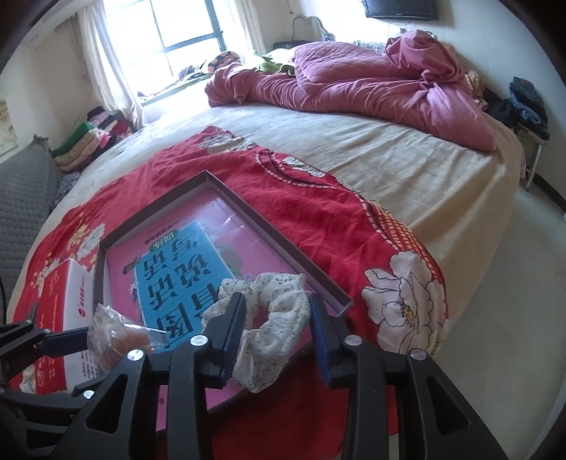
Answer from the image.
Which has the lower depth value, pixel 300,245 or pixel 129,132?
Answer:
pixel 300,245
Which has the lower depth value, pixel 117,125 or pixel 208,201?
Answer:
pixel 208,201
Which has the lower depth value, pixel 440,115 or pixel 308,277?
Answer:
pixel 308,277
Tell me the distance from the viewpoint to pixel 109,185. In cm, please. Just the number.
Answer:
53.0
